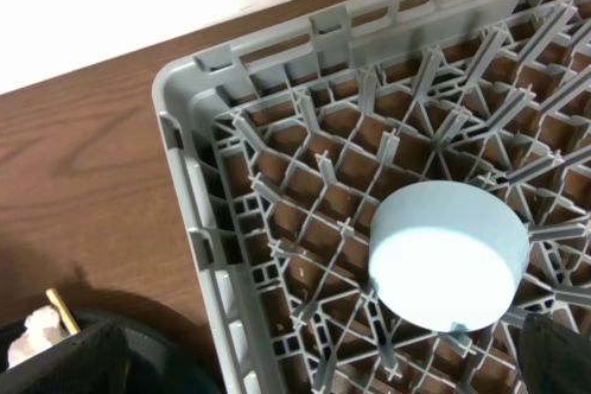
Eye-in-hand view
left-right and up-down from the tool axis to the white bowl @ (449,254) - Right 8.1 cm, then down 6.0 cm.
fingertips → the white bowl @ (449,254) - 17.5 cm.
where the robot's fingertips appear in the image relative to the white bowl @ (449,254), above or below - Below.
